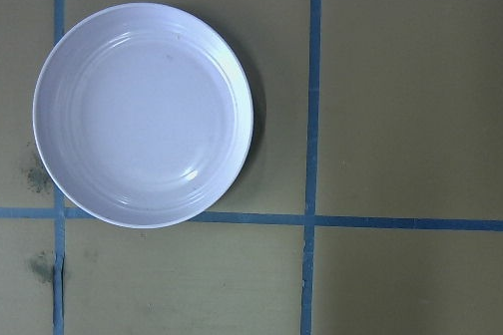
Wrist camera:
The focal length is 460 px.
The lavender plate is approximately eight inches in width.
Relative to the camera, the lavender plate sits at a depth of seventeen inches.
